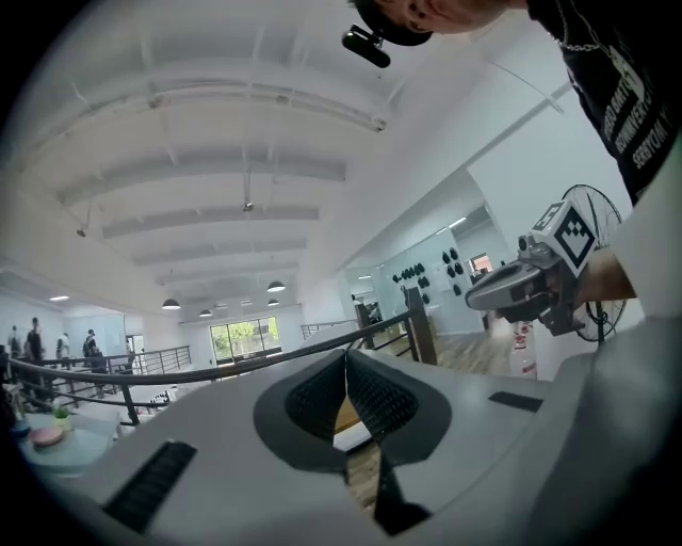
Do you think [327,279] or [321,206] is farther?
[327,279]

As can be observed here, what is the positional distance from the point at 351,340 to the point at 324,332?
58.13 inches

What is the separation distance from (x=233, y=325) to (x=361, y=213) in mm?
6288

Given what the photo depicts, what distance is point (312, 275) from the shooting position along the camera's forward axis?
500.5cm

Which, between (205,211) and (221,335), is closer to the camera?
(205,211)

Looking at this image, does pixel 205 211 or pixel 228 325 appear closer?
pixel 205 211

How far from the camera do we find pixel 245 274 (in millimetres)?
5296

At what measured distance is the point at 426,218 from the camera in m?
2.318

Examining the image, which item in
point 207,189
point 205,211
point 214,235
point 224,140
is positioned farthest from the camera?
point 214,235

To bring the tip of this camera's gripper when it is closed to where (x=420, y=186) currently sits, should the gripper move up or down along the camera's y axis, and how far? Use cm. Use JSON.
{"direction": "up", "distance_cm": 98.6}

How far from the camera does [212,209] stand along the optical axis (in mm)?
2723

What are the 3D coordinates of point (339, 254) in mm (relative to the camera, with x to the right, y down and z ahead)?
(-42, -354, 3395)

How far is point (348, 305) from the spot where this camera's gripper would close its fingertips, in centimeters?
411.8

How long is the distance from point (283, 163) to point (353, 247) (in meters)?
1.875

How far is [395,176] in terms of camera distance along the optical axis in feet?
5.923

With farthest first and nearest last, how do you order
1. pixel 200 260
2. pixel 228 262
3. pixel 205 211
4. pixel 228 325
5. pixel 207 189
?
pixel 228 325
pixel 228 262
pixel 200 260
pixel 205 211
pixel 207 189

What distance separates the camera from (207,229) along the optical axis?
124.39 inches

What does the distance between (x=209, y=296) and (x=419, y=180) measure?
24.481 ft

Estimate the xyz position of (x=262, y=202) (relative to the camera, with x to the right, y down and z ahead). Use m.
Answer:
(-1.657, -1.454, 3.049)

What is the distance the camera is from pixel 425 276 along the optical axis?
364.9 cm

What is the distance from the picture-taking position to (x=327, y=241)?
378.3cm

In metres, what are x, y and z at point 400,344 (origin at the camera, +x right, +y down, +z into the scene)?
(1.448, 1.827, 3.638)

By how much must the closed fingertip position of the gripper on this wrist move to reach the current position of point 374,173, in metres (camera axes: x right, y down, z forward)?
(0.478, -1.486, 2.015)

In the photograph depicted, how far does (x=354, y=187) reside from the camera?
259.0cm

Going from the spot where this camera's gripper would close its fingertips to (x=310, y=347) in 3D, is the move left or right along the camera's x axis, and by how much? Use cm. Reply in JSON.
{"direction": "left", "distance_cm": 25.8}

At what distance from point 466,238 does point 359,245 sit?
536.6 centimetres

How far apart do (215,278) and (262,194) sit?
3939mm
